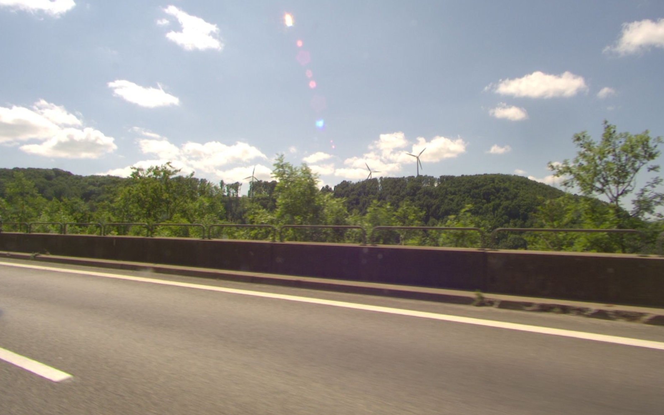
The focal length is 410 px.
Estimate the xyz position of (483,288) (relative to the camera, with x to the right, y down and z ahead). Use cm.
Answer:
(273, 140, 726)

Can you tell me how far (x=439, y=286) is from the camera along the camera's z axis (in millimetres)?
7677

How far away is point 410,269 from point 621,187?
14.8 metres

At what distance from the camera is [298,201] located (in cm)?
1523

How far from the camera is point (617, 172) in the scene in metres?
18.7

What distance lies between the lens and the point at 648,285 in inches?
235

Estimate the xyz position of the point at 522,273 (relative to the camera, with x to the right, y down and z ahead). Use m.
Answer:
(3.29, 1.09, 6.90)

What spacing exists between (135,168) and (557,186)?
88.9 feet

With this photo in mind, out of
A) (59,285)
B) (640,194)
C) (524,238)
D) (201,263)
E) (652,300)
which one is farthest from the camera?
(524,238)

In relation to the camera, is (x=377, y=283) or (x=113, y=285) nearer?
(x=377, y=283)

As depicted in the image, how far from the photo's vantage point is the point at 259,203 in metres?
22.9

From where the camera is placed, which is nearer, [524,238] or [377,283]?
[377,283]

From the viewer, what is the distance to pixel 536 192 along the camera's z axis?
16.3 m

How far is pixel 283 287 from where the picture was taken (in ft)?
28.8

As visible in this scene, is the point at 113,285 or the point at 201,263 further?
the point at 201,263

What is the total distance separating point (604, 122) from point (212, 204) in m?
20.4

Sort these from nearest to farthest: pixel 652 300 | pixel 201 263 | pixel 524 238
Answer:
pixel 652 300, pixel 201 263, pixel 524 238

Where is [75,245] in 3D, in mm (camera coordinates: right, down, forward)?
(-8873, 1277, 14632)

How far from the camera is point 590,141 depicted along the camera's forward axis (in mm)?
18778

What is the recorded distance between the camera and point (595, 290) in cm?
637

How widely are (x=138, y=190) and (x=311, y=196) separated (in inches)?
764

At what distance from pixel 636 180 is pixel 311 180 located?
590 inches

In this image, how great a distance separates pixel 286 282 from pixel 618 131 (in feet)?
59.8
